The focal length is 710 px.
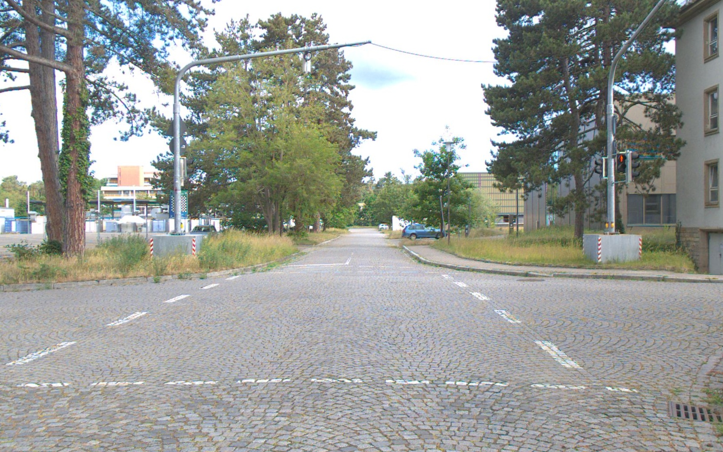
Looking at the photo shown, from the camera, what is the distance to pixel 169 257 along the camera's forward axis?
2160cm

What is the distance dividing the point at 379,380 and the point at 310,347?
1955mm

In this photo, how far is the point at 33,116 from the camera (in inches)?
897

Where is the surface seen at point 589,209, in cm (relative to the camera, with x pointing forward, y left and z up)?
(3521, -1132, 80)

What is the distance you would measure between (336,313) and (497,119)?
29207mm

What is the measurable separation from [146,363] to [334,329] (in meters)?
2.84

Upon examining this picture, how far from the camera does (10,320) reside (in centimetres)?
1135

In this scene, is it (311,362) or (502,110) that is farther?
(502,110)

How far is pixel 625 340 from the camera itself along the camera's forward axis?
904cm

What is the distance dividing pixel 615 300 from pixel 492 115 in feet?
94.0

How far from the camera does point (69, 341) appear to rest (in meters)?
9.22

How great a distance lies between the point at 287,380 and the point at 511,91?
3702cm

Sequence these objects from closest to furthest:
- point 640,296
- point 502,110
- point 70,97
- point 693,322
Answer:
point 693,322
point 640,296
point 70,97
point 502,110

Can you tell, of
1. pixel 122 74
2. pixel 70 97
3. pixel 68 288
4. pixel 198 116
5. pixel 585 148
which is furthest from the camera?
pixel 198 116

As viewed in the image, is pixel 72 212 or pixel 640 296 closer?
pixel 640 296

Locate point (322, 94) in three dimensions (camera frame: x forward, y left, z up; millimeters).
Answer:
(64622, 3546, 11457)

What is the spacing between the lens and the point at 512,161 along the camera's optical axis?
3680 cm

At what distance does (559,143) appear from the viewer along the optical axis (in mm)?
41123

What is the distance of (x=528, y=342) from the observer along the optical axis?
8.71m

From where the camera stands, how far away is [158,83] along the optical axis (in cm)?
2545

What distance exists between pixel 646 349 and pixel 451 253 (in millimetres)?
23281

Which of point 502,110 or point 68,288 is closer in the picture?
point 68,288

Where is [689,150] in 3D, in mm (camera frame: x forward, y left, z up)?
(37970, -17563, 3843)
